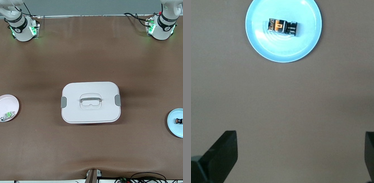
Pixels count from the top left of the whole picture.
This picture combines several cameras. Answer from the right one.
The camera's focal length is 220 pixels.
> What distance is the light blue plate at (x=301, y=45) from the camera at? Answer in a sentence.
The estimated depth of the light blue plate at (x=301, y=45) from the camera is 54.0 centimetres.
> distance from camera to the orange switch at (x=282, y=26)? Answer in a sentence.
The camera depth at the orange switch at (x=282, y=26) is 50.5 centimetres.
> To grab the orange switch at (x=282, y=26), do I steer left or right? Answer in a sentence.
With the gripper as reference, the orange switch at (x=282, y=26) sits to the left.
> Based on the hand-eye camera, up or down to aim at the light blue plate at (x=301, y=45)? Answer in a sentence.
For the jaws to point directly at the light blue plate at (x=301, y=45), the camera frame direction is up.
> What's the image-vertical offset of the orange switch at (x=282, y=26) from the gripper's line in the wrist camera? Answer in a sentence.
In tool coordinates, the vertical delta from the gripper's pointing axis to the orange switch at (x=282, y=26) is 11.2 centimetres up.
